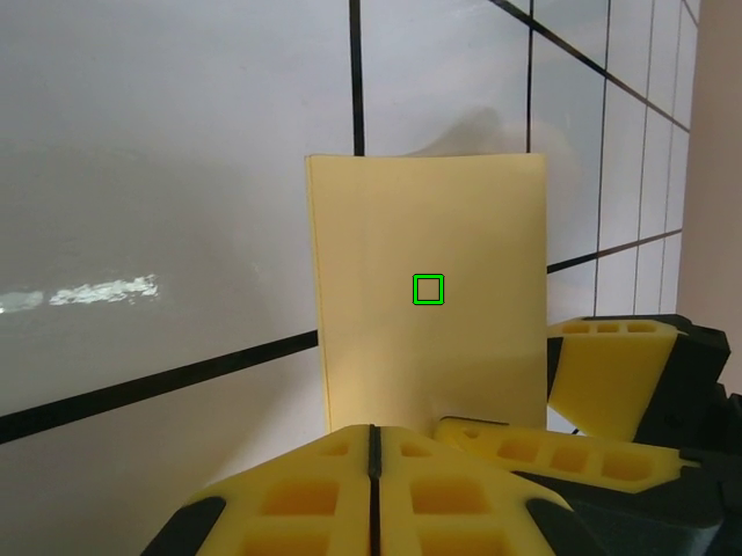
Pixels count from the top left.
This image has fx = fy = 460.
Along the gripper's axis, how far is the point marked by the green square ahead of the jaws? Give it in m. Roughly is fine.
0.05 m
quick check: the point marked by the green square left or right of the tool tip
right
